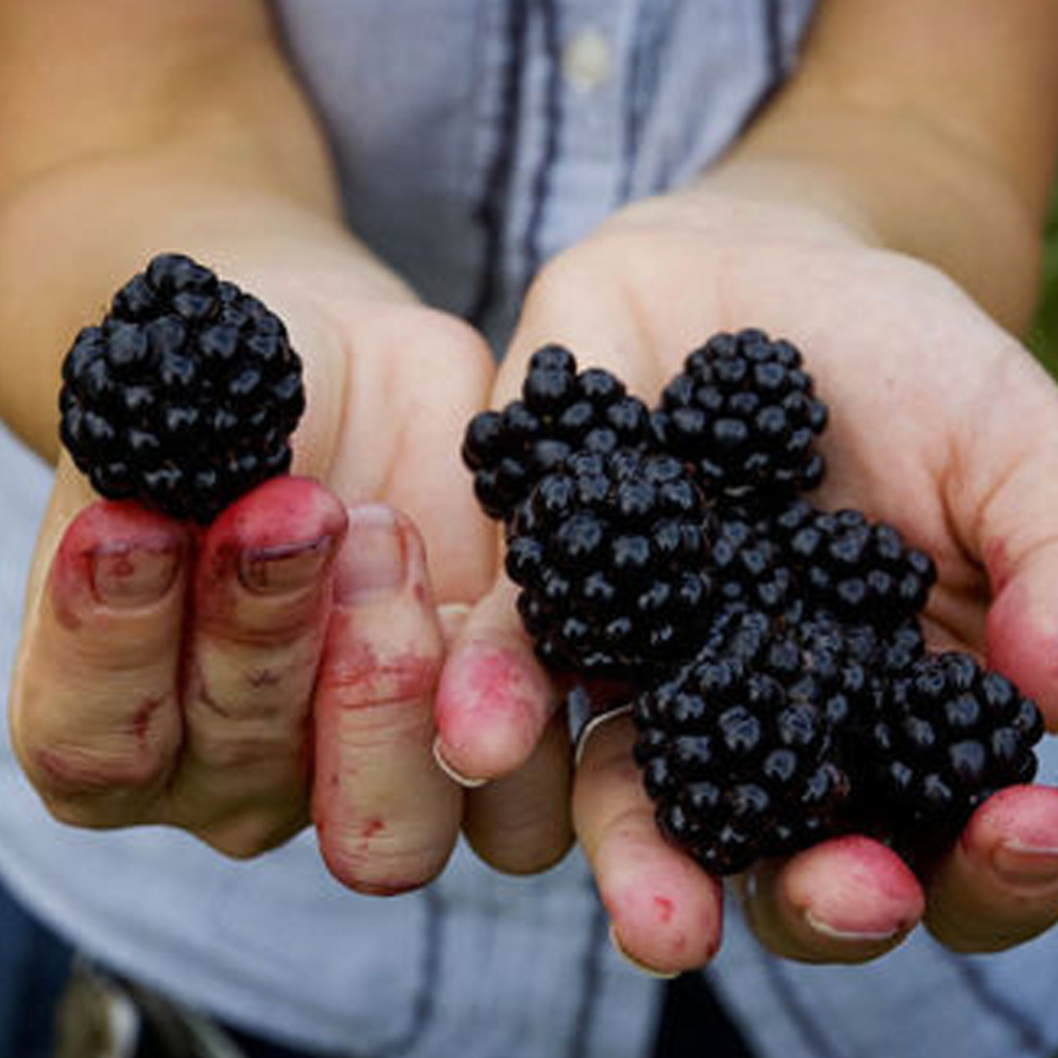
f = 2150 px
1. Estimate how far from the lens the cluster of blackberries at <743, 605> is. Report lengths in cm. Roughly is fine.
~24 centimeters
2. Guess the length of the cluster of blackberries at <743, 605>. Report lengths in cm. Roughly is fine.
~7 centimeters
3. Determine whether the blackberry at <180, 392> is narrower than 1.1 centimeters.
nope
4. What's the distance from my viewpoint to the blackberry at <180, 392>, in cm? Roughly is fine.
~22 centimeters
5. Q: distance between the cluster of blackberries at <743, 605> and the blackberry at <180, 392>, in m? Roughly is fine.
~0.07 meters
